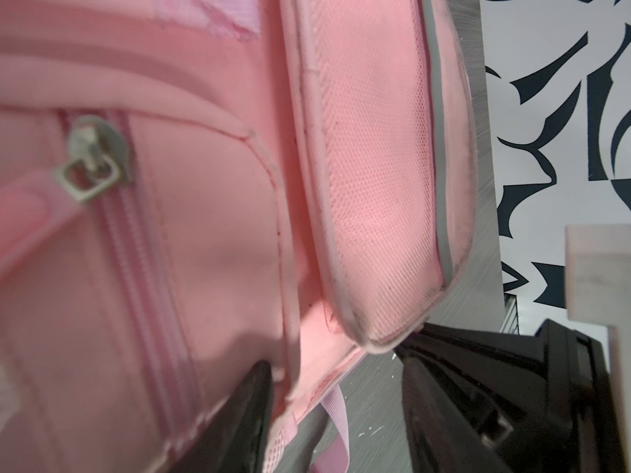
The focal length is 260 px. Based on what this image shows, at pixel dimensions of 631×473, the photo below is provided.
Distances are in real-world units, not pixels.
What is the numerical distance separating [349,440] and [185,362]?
0.238 metres

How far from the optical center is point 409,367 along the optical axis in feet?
0.287

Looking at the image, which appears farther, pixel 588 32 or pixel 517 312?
pixel 517 312

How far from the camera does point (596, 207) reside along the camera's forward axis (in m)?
0.435

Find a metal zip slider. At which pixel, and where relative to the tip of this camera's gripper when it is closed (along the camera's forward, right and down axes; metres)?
(90,162), offset (-0.035, -0.055, -0.063)

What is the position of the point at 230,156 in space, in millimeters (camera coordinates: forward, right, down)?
(77, -24, -21)

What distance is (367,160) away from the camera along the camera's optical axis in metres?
0.100

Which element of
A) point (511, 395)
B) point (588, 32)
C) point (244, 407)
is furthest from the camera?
point (588, 32)

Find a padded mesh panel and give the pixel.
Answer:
(376, 184)

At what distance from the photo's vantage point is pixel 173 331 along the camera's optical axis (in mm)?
75

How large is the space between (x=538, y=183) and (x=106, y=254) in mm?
647

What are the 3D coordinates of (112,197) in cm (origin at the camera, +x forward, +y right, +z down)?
(6.4, -4.6, -0.9)

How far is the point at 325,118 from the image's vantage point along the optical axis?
0.086 m

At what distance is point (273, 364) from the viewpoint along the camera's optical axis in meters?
0.091

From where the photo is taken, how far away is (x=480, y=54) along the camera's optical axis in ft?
1.425

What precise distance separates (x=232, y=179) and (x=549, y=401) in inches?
5.61

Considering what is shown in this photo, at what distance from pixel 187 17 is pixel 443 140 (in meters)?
0.120

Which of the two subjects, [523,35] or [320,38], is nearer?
[320,38]

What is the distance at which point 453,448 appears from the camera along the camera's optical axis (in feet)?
0.191
